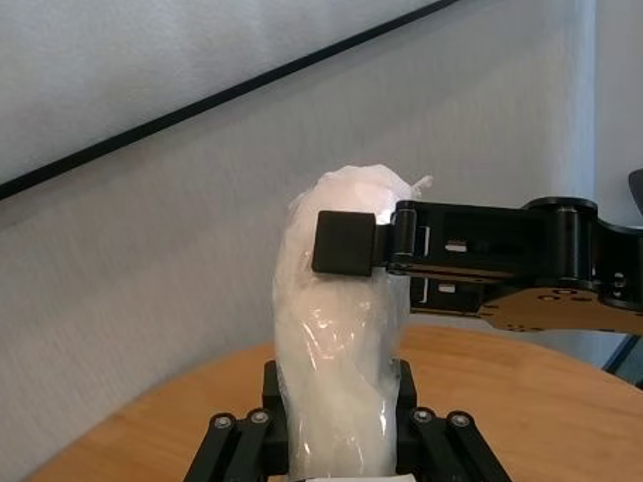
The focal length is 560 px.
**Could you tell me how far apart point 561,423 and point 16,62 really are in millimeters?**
Just about 484 millimetres.

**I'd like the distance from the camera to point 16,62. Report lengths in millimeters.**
Looks like 411 millimetres.

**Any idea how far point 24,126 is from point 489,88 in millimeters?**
Around 677 millimetres, point to point.

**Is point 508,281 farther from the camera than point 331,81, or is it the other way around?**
My answer is point 331,81.

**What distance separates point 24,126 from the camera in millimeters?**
I'd estimate 423 millimetres.

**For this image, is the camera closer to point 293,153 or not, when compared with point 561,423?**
no

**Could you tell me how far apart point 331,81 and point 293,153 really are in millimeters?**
Looks like 99 millimetres.

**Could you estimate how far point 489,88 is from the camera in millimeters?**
Roughly 862 millimetres from the viewpoint.

